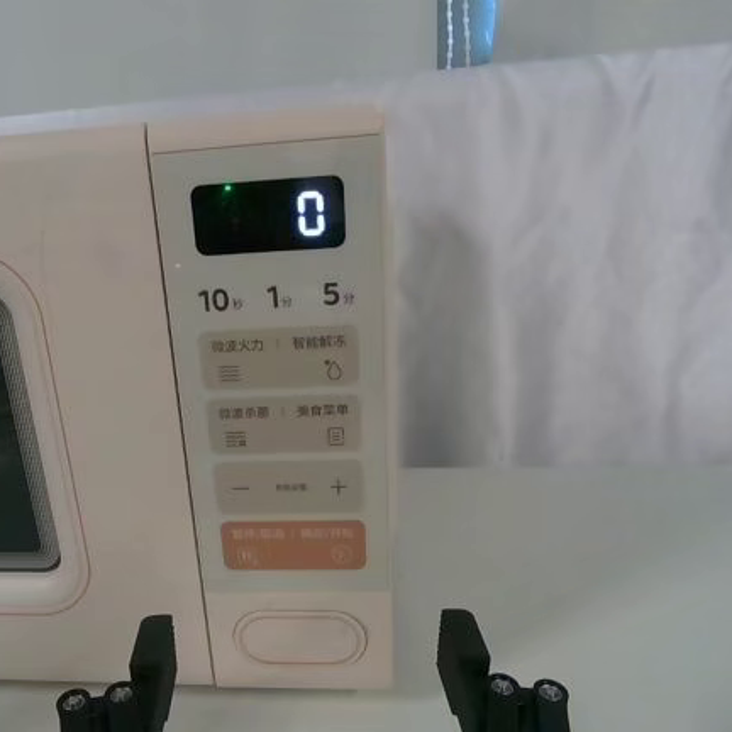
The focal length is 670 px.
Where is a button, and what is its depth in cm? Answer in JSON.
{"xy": [302, 637], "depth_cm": 28.8}
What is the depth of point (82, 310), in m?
0.249
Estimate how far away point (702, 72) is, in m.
0.493
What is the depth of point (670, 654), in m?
0.323
